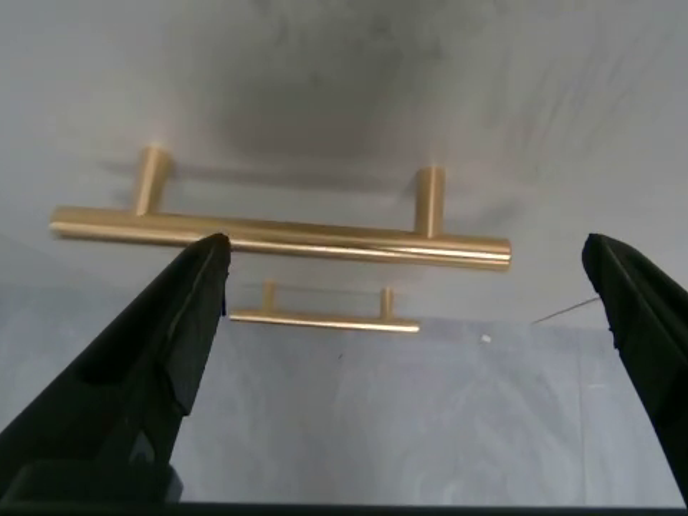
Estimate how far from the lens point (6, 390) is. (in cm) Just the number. 58
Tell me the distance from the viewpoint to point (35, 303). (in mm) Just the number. 612
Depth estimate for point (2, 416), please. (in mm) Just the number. 575
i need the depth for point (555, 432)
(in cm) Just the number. 55
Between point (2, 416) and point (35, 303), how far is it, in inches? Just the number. 5
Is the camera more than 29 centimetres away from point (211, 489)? Yes.
